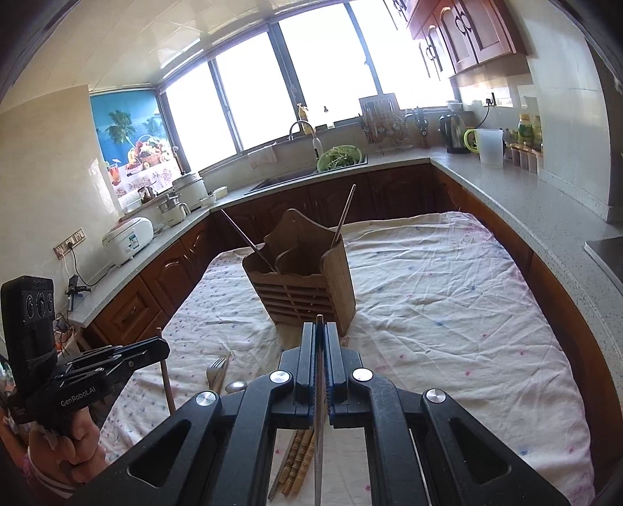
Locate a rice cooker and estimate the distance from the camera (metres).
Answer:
[129,237], 1.073 metres

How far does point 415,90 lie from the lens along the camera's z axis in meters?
1.39

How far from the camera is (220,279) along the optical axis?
64.6 cm

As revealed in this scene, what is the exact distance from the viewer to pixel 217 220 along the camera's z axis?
154.5cm

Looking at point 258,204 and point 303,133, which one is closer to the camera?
point 258,204

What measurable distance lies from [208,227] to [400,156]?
1.30 metres

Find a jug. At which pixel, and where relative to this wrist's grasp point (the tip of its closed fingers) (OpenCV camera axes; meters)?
(488,146), offset (0.689, -0.522, 0.557)

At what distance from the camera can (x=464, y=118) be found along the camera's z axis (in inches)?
51.06

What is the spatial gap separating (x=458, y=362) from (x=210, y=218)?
5.331 ft

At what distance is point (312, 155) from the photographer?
5.529 feet

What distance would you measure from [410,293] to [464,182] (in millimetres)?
551

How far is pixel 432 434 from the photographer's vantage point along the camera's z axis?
53mm

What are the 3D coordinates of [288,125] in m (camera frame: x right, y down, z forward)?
(-0.240, -1.209, 1.779)

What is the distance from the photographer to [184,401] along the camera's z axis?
30.9 centimetres

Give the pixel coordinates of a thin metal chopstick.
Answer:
(318, 428)

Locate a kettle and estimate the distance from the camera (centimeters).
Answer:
(453, 132), 99.4 centimeters

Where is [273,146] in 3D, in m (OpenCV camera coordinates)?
(-0.344, -0.957, 1.714)

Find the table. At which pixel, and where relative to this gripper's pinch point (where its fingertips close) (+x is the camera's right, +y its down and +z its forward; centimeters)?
(447, 311), offset (20.1, 3.2, 19.9)

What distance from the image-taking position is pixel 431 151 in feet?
3.90

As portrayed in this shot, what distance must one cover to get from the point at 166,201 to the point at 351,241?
1.45 meters

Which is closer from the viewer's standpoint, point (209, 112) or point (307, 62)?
point (307, 62)

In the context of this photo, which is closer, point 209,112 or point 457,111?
point 457,111
